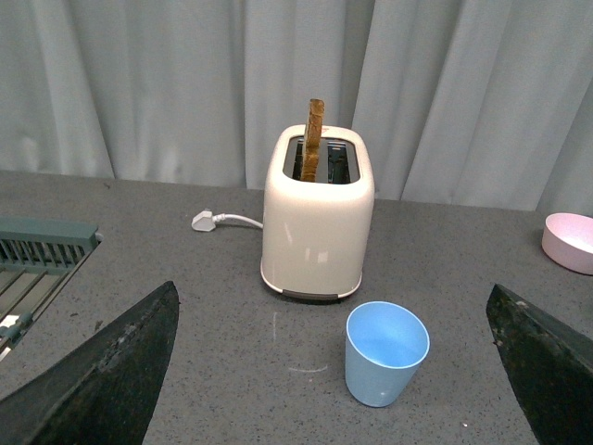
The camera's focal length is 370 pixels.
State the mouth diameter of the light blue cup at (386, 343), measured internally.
0.075 m.
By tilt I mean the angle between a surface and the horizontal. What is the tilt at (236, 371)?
0 degrees.
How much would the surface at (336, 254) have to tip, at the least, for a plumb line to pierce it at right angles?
90 degrees.
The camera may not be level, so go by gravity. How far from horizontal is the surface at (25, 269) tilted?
3 degrees.
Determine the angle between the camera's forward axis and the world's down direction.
57 degrees.
